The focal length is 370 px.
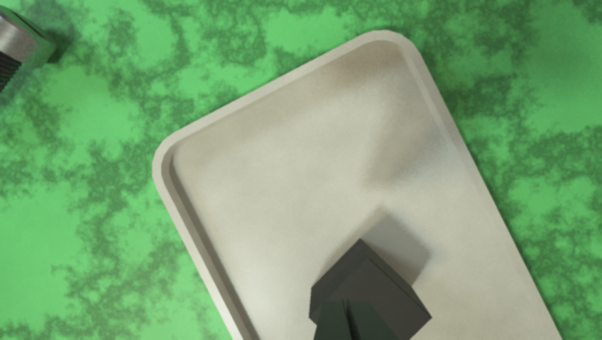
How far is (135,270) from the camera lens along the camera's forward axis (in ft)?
0.68

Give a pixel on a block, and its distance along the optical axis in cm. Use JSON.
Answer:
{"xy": [372, 287], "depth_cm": 15.8}

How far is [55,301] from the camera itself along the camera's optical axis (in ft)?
0.69

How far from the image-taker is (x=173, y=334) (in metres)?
0.21

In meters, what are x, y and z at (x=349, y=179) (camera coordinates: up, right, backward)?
(-0.005, 0.025, -0.194)

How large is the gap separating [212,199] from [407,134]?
108mm

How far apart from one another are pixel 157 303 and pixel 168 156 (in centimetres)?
8.3

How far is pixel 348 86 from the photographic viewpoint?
0.19m

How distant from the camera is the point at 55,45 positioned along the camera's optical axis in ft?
0.63

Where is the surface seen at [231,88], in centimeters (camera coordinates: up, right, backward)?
(4.4, -3.7, -19.8)

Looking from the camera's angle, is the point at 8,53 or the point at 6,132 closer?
the point at 8,53

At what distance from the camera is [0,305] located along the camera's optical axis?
211mm

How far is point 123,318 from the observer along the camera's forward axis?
0.21m

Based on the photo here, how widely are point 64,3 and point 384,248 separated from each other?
0.22 m

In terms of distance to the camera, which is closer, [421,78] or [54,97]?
[421,78]

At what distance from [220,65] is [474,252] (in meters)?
0.17

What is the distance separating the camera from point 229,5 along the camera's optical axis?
0.645ft

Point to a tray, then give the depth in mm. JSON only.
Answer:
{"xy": [341, 185], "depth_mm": 194}
